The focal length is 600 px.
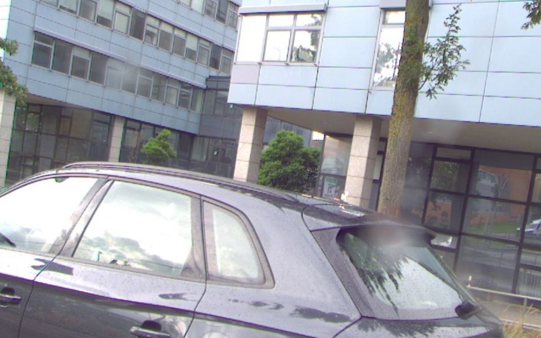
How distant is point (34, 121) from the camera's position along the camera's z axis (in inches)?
1699

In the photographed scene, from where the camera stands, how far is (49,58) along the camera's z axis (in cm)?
4156

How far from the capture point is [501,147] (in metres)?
22.2

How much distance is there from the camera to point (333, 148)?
27.7 meters

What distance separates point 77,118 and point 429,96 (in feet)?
134

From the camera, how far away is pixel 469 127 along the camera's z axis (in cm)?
1874

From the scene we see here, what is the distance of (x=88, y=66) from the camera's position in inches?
1660

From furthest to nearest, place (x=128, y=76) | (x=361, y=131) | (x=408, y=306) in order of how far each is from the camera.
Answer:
(x=128, y=76) → (x=361, y=131) → (x=408, y=306)

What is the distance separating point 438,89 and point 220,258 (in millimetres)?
4151

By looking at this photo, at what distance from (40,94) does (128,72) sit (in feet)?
21.2

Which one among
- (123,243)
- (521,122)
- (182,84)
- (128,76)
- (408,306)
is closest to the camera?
(408,306)

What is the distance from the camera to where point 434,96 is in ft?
20.4

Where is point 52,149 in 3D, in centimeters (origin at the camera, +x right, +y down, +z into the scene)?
(-1429, -120, 4034)

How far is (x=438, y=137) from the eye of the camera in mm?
22468

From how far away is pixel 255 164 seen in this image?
23.4 metres

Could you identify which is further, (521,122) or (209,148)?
(209,148)

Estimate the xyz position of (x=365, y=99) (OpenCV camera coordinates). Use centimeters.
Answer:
(315, -217, 1976)

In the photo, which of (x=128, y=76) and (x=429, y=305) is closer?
(x=429, y=305)

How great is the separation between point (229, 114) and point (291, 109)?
88.1ft

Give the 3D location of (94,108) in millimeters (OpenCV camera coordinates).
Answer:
(-10780, -3527, 37842)

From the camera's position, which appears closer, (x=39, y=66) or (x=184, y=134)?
(x=39, y=66)

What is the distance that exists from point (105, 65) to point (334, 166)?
19570mm

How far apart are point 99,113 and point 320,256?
38.0 meters
